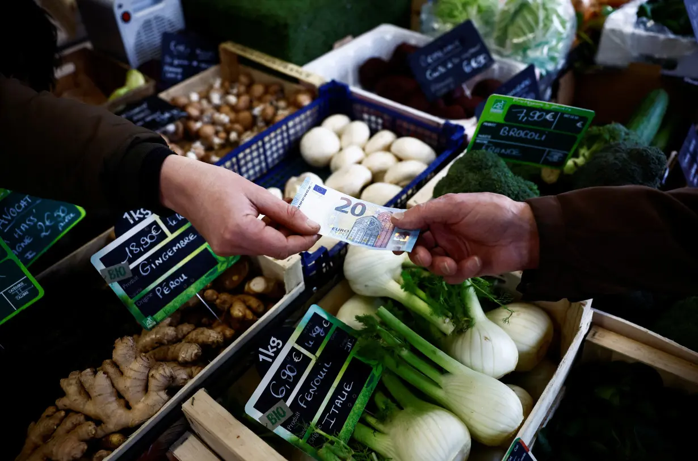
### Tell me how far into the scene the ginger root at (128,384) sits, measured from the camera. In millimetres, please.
624 mm, roughly.

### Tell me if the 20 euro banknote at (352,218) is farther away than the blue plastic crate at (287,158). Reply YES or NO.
NO

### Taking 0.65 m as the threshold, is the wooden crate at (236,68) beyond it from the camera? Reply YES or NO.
YES

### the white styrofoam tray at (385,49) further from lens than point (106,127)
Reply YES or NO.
YES

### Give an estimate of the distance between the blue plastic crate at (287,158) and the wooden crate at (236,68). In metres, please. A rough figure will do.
It's about 0.22 m.

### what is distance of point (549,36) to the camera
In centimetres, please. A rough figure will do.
It's 104 cm away.

